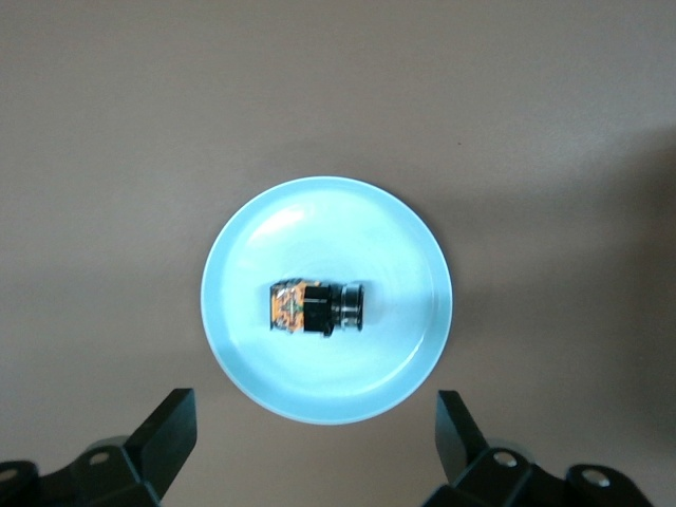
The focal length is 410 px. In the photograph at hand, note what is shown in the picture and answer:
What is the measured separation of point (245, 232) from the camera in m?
0.304

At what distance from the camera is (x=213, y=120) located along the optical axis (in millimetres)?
309

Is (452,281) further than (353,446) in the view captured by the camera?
No

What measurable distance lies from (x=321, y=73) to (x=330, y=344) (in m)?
0.204

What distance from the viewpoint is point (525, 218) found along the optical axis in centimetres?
30.4

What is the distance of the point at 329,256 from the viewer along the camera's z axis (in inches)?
12.16

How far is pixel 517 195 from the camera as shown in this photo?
0.303 meters

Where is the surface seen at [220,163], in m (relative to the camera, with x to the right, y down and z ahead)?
(-0.093, -0.072, 0.312)

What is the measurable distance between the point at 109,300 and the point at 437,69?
12.29 inches

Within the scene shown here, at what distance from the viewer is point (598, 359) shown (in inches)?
12.33

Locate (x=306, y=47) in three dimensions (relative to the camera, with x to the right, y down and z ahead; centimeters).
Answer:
(-2.5, -15.5, 29.9)

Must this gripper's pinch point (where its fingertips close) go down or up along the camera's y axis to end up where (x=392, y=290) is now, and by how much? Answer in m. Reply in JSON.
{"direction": "up", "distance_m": 0.037}

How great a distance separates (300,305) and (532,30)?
25.6 centimetres

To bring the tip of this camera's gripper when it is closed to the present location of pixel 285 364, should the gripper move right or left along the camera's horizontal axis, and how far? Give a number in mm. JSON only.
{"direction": "left", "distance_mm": 33}

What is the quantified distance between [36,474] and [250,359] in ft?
0.718

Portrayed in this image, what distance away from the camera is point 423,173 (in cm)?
30.5

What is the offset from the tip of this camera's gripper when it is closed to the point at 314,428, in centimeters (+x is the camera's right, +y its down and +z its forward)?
(-1.2, 7.7, 16.9)

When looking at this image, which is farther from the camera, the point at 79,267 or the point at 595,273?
the point at 79,267

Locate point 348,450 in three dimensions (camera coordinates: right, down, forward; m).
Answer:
(0.005, 0.158, 0.334)

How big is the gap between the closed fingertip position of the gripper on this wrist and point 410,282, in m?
0.160

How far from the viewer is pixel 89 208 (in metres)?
0.322

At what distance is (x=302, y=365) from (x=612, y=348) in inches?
9.40

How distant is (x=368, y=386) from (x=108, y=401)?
0.718 feet

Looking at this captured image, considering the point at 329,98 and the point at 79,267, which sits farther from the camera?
the point at 79,267

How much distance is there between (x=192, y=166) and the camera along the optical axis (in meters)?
0.314
